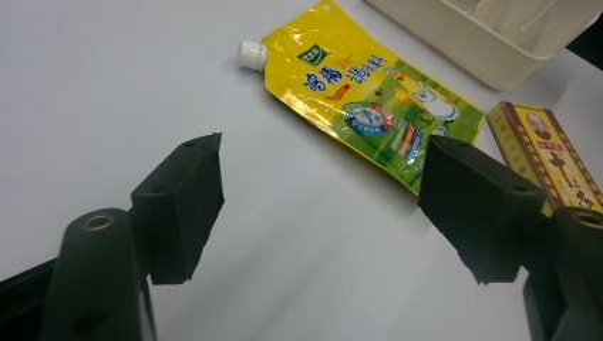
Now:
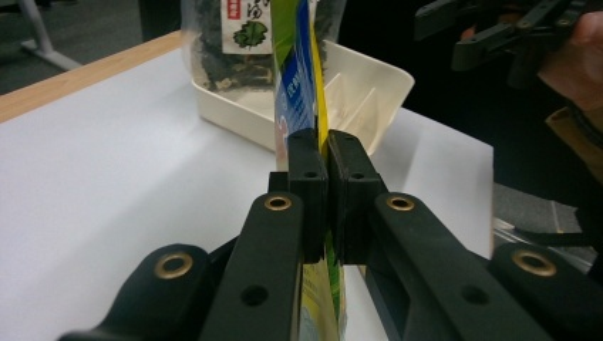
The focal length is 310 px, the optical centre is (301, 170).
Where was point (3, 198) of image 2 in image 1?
[207, 17]
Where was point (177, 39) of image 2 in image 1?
out of view
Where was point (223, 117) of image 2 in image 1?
out of view
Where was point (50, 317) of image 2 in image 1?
[255, 111]
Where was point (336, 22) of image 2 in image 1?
out of view
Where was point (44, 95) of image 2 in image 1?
out of view
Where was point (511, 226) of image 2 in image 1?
hidden
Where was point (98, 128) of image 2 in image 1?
out of view
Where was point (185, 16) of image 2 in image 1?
out of view
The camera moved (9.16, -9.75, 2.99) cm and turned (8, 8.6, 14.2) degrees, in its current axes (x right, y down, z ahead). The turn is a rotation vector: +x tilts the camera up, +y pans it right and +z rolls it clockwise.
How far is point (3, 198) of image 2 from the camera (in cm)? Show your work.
Same point in image 1: (207, 17)
Lens distortion: small
Corrected for the turn = (207, 17) rotated by (-8, -8.6, -14.2) degrees = (130, 92)
Disparity in x = 130 - 3 = 127 px
Pixels from centre = 130 - 301 = -171 px
Depth = (focal length * move right - pixels from centre * move ahead) / disparity = (310 * 9.16 - (-171) * 2.99) / 127 = (2839.6 - (-511.29)) / 127 = 3350.89 / 127 = 26.4 cm
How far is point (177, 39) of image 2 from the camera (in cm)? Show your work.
Same point in image 1: out of view, so can't triangulate
Depth ≈ 53.8 cm
